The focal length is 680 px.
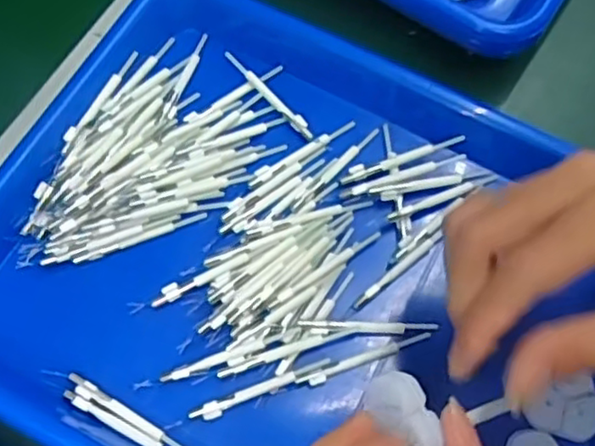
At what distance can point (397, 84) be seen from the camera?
366 mm

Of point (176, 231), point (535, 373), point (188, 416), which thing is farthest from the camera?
point (176, 231)

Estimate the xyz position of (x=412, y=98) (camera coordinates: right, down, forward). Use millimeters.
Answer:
(62, -67, 368)

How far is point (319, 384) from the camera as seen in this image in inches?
12.54

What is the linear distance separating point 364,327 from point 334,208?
66 millimetres

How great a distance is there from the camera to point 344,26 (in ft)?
1.473

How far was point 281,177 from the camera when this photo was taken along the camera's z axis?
36.4 cm

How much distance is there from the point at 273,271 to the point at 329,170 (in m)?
0.067

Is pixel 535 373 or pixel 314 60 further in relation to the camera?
pixel 314 60

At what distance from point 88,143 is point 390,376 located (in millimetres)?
205

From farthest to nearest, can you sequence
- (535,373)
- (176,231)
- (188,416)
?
1. (176,231)
2. (188,416)
3. (535,373)

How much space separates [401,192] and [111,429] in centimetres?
18.4

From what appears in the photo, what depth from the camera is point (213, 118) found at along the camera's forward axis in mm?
371

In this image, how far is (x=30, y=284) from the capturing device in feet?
1.106

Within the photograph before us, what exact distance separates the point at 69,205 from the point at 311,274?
0.124 metres

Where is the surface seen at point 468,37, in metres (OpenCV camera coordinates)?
(0.093, -0.100, 0.370)

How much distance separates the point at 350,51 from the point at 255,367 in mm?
174

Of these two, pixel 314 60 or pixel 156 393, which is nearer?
pixel 156 393

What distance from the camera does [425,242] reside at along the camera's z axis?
0.347 m

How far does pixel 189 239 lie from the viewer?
0.347 metres

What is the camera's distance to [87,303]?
1.105ft

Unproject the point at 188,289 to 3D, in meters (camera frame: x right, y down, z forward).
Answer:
(-0.054, 0.033, 0.333)

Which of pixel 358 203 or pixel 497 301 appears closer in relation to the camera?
pixel 497 301
